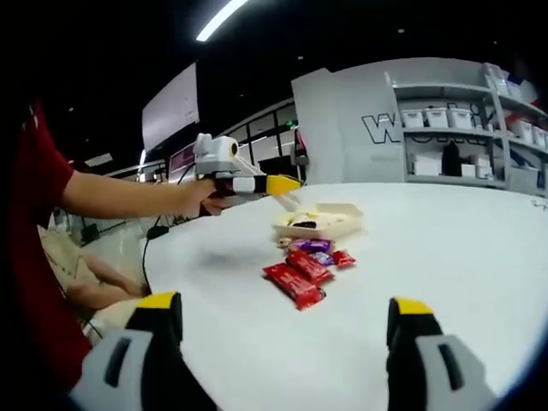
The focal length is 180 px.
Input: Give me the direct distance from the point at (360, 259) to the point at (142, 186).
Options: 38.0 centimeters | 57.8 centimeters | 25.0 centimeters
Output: 38.0 centimeters
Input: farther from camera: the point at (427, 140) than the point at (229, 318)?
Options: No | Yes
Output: Yes
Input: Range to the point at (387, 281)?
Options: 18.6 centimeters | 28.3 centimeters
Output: 18.6 centimeters
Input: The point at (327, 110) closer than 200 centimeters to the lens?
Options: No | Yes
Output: No
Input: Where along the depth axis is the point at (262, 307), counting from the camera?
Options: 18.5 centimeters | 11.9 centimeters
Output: 18.5 centimeters
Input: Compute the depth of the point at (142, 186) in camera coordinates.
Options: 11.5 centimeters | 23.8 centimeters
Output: 23.8 centimeters
